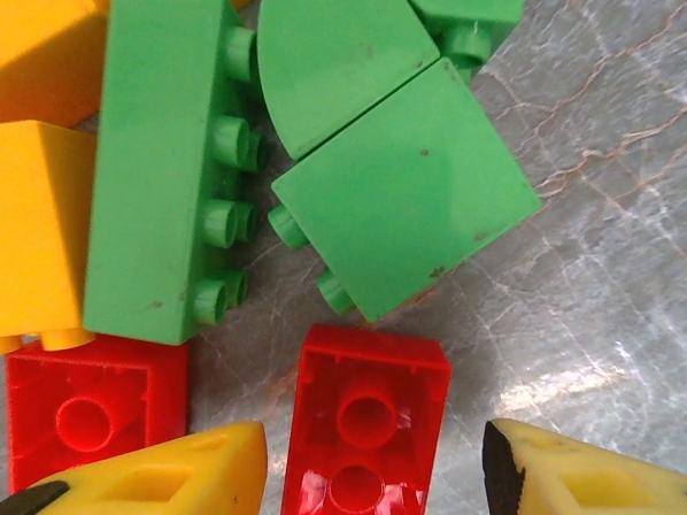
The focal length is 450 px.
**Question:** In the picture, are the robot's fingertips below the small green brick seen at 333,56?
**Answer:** Yes.

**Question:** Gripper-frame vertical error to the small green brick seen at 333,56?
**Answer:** 0.072 m up.

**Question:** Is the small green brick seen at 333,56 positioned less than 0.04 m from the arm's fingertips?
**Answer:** No.

